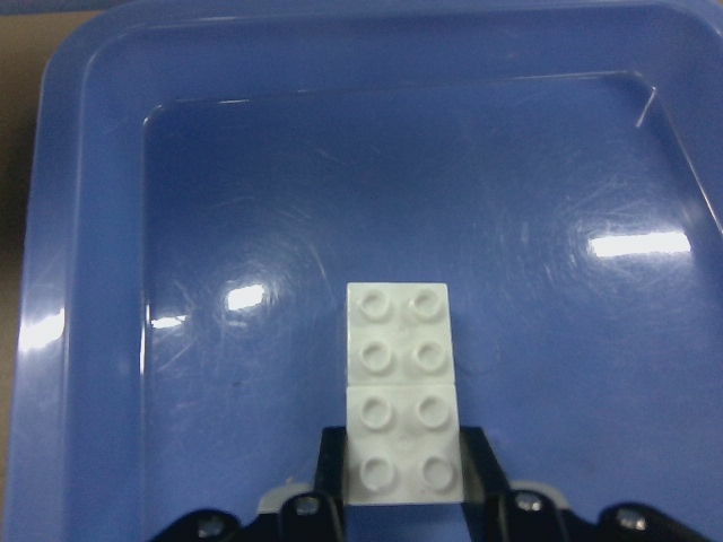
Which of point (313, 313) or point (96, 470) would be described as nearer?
point (96, 470)

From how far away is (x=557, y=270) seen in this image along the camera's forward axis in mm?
194

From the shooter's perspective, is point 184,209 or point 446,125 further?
point 446,125

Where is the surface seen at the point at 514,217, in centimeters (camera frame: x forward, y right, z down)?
(20.2, 5.8, -2.1)

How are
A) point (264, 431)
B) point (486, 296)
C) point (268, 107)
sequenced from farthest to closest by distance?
point (268, 107)
point (486, 296)
point (264, 431)

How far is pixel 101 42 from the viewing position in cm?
18.2

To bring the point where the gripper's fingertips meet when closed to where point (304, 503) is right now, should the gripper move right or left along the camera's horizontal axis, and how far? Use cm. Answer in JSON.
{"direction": "left", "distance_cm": 2.4}

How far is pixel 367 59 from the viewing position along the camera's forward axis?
0.695ft

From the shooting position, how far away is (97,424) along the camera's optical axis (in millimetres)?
145

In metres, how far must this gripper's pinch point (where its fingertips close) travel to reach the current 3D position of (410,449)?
0.014

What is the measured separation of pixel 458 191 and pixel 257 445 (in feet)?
0.386

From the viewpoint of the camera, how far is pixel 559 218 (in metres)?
0.203

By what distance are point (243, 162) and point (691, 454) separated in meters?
0.188

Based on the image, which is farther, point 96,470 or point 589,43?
point 589,43

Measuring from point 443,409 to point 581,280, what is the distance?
79 millimetres

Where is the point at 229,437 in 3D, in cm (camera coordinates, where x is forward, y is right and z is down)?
(16.4, -4.2, 5.2)

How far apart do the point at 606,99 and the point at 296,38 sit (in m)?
0.134

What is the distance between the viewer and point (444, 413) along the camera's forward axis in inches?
5.92

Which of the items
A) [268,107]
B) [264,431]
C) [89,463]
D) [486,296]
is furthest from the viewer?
[268,107]

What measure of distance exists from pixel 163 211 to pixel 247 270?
0.129 feet

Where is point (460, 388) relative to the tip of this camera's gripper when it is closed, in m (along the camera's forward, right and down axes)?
(0.015, 0.020, -0.018)

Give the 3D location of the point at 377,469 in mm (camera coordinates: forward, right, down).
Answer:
(146, 4, 55)

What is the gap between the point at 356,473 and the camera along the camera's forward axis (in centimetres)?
14.6

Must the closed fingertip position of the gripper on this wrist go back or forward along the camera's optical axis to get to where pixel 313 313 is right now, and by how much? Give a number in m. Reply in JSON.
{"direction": "forward", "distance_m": 0.021}

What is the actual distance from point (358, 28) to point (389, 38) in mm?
13

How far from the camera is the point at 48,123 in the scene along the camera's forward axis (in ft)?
0.541

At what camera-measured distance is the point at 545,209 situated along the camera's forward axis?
0.669 ft
